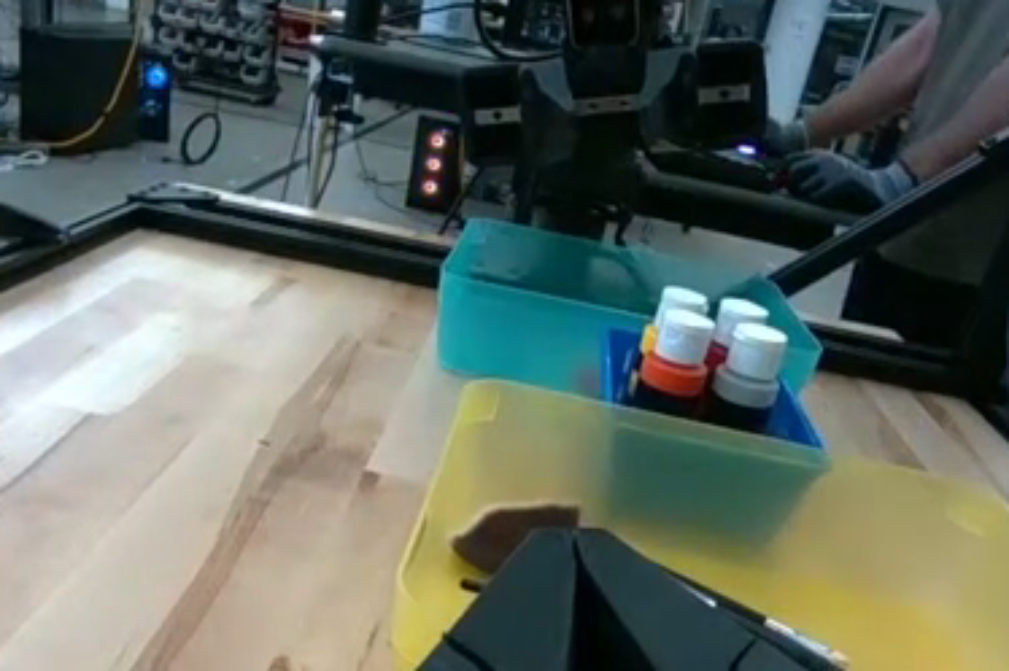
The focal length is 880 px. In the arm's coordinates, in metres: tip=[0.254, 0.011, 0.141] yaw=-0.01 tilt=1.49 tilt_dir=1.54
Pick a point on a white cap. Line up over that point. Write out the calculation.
White cap: at (686, 330)
Going straight down, the gripper lands: below the image
Offset right in the image: about 0.102 m
Offset up in the image: about 0.325 m
Image right, in the arm's axes = (cos(yaw), sin(yaw)) = (cos(-0.01), sin(-0.01)) = (1.000, -0.010)
Image up, in the arm's axes = (-sin(yaw), cos(yaw)) = (0.010, 1.000)
Move = offset right * image right + offset up * image up = 0.102 * (1.000, -0.010) + 0.325 * (0.010, 1.000) = (0.105, 0.324) m
New position = tip + move = (0.254, 0.011) + (0.105, 0.324) = (0.359, 0.335) m
Length of the move = sqrt(0.105^2 + 0.324^2) = 0.341 m
Lined up already (within 0.02 m)? 0.341 >= 0.02, so no
